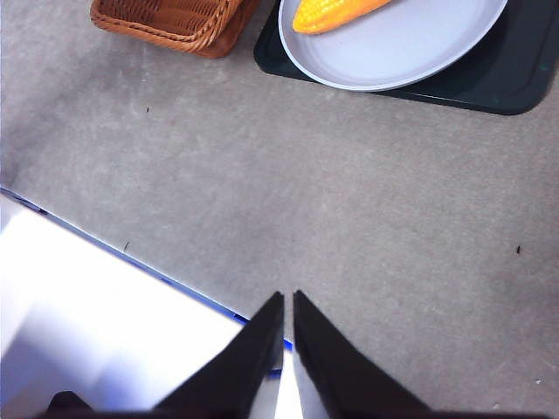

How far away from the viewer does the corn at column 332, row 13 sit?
Around 35.4 centimeters.

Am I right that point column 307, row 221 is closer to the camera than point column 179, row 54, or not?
Yep.

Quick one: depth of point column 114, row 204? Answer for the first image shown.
Around 42.0 centimeters.

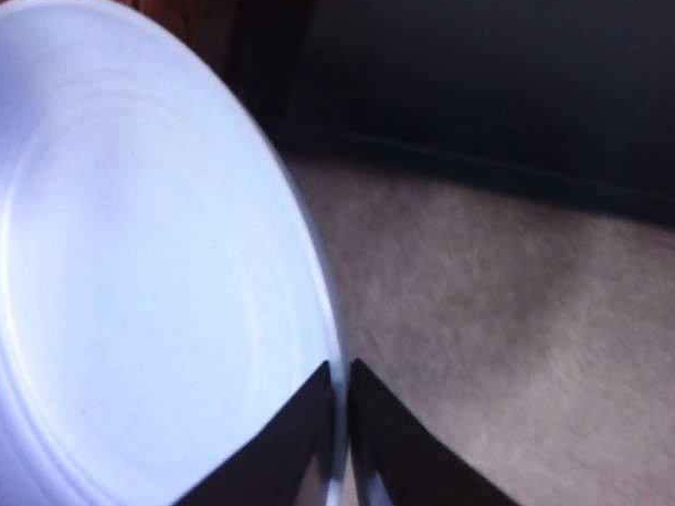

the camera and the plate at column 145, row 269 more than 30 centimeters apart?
Nope.

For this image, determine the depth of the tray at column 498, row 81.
Around 19.9 centimeters.

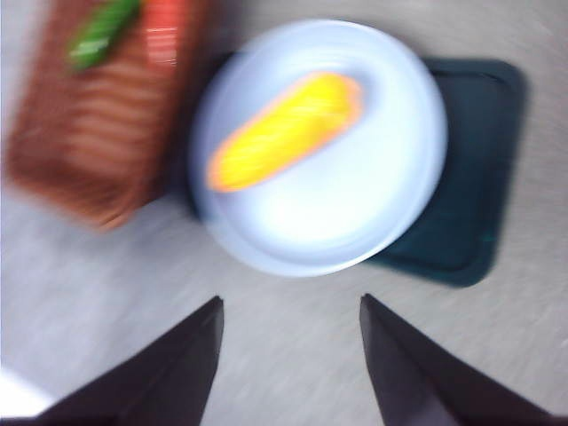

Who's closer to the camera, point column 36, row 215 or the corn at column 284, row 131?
The corn at column 284, row 131.

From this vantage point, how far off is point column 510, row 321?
Around 26.5 centimeters.

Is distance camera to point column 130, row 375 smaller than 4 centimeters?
Nope.

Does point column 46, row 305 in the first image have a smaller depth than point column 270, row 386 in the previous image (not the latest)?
Nope.

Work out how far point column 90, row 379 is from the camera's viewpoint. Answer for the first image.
Around 36.2 centimeters.

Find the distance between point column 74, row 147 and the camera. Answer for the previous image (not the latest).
Around 16.0 centimeters.

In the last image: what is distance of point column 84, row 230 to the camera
Around 43.3 centimeters.

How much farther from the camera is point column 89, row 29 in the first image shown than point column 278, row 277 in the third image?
20.0 centimeters.

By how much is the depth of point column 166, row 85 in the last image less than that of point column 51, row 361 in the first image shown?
5.4 centimeters.

